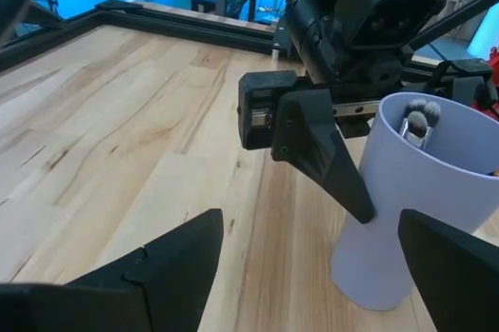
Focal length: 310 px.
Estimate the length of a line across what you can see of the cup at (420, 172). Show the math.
Actual span: about 13.6 cm
Edges: (332, 262), (480, 113)
Span in pixels = sqrt((480 - 332)^2 + (262 - 113)^2) = 210 px
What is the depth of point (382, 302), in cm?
20.4
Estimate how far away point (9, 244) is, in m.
0.203
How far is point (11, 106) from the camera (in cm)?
31.8
